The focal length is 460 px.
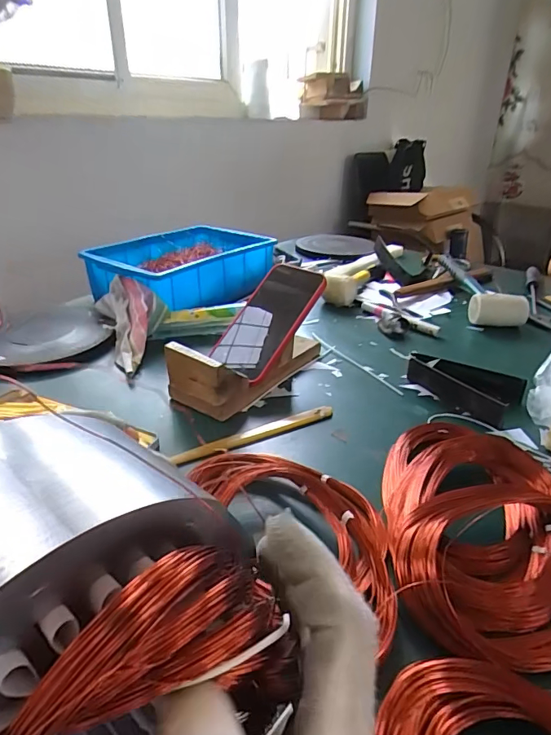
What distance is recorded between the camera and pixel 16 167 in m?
1.31

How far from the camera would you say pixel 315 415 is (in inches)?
19.67

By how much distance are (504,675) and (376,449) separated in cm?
22.5

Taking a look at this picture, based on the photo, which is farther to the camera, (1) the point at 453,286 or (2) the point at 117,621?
(1) the point at 453,286

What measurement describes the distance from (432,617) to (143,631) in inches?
9.41

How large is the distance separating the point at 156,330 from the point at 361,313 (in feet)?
1.10

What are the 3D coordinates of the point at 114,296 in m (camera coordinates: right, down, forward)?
(-0.240, -0.107, 0.688)

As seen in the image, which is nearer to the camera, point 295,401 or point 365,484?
point 365,484

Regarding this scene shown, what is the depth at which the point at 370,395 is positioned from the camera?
21.49 inches

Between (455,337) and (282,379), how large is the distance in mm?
291

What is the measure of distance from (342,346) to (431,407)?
0.18 meters

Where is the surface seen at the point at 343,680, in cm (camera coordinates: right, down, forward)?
(2.0, 9.1, 13.4)

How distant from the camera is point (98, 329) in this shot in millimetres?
645

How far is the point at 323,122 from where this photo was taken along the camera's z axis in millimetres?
1726

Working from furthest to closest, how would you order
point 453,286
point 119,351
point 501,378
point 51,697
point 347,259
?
point 347,259, point 453,286, point 119,351, point 501,378, point 51,697

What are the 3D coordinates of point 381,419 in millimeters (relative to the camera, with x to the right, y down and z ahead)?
(115, 56, 500)

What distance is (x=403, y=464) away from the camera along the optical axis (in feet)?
1.39

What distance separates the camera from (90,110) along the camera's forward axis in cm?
112.9

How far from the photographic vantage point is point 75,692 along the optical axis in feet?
0.39

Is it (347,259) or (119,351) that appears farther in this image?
(347,259)

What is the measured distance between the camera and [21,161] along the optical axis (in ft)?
4.24

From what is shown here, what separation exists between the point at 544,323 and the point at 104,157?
115.6 cm

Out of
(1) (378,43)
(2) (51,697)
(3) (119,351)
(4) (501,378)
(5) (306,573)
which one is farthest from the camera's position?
(1) (378,43)
